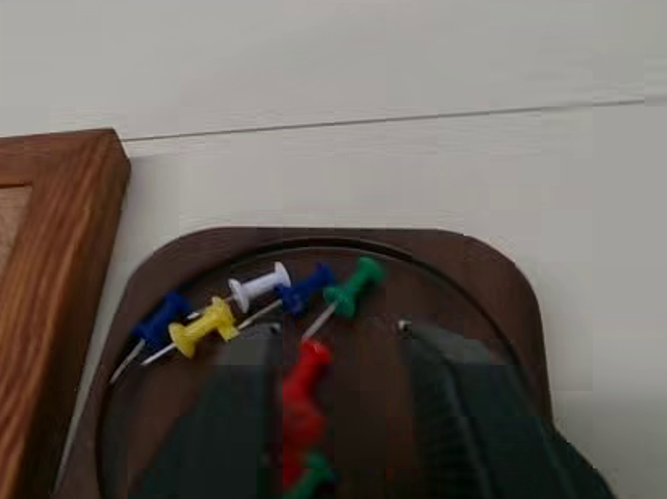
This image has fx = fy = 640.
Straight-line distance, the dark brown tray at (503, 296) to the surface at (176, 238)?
89 millimetres
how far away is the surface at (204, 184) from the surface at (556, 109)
108 millimetres
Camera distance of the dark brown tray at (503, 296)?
146 millimetres
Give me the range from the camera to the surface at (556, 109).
200 millimetres
